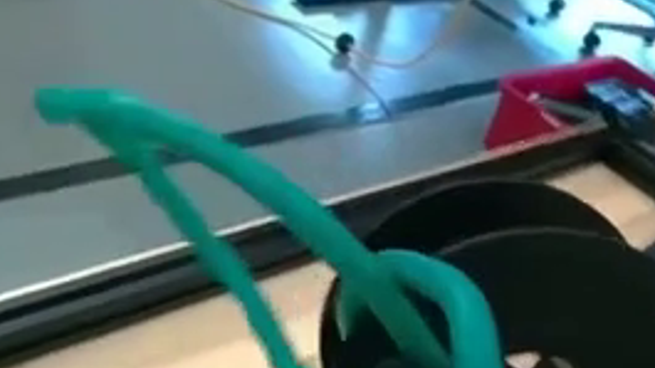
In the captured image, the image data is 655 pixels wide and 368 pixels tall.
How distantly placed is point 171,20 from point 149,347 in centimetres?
231.5

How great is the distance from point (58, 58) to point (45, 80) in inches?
4.84

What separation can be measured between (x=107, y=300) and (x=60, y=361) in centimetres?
3.4

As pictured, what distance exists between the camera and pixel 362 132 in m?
2.255

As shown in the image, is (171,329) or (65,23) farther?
(65,23)

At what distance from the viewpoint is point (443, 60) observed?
9.107 feet

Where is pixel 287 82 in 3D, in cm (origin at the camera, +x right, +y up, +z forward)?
(-11.4, 29.2, 240.2)

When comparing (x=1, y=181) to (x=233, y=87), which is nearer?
(x=1, y=181)

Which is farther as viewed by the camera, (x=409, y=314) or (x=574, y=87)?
(x=574, y=87)

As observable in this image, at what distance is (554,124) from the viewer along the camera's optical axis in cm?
210.0

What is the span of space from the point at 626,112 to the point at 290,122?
1621mm

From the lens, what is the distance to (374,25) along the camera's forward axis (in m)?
2.887

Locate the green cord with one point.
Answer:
(327, 233)

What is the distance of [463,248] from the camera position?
0.118 m

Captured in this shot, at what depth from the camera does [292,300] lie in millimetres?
407

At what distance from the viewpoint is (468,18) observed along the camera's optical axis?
3.144 metres

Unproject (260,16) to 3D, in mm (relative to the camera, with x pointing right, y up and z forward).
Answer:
(-220, 554, 2749)

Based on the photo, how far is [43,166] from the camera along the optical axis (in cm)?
180.6
